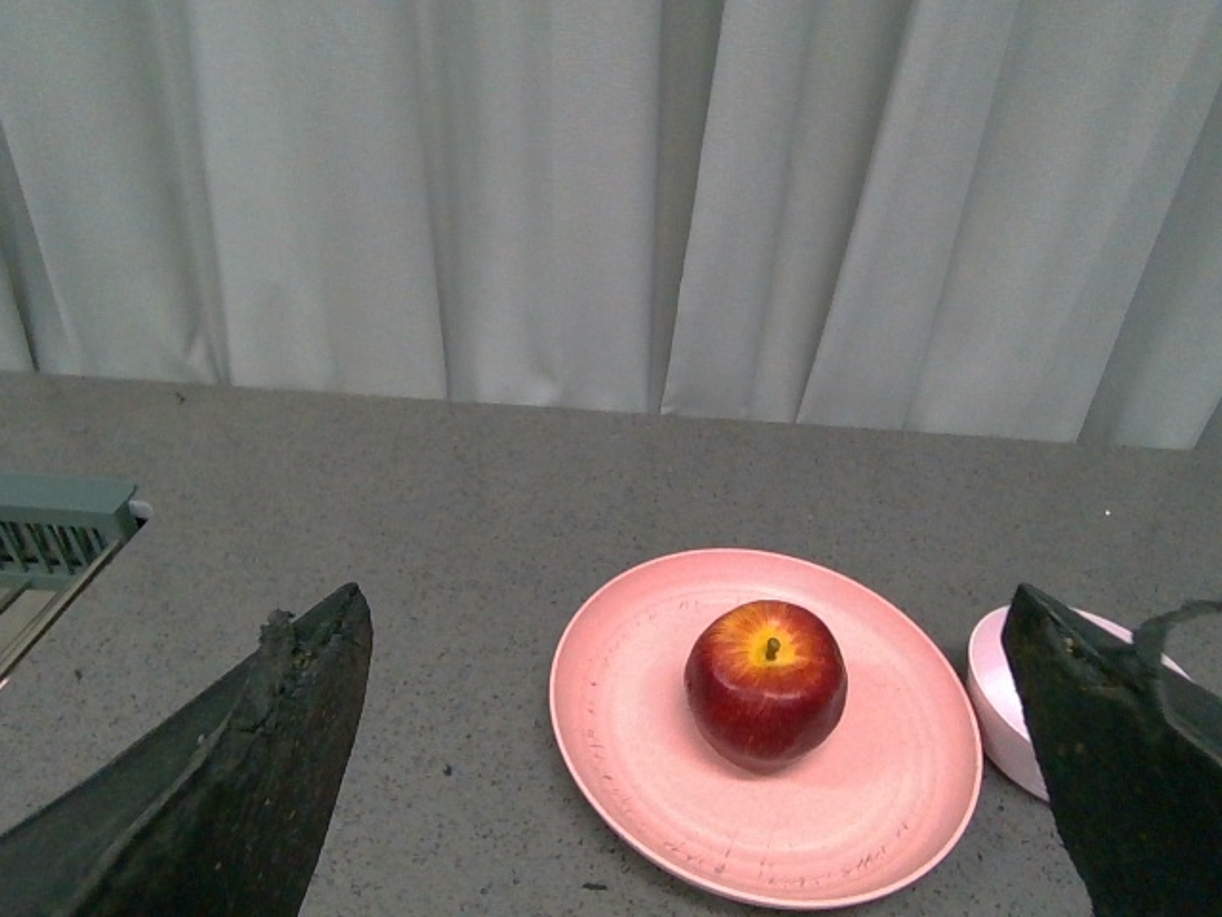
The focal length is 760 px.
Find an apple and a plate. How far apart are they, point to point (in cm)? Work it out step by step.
Apple: pixel (766, 679), depth ≈ 36.2 cm
Plate: pixel (842, 830), depth ≈ 37.2 cm
Offset across the image ≈ 8.7 cm
Depth offset = 37.2 - 36.2 = 1.0 cm
Straight-line distance = √(offset across the image² + depth offset²) = √(8.7² + 1.0²) = 8.8 cm
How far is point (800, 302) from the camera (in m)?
0.654
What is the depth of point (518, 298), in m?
0.665
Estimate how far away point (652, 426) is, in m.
0.695
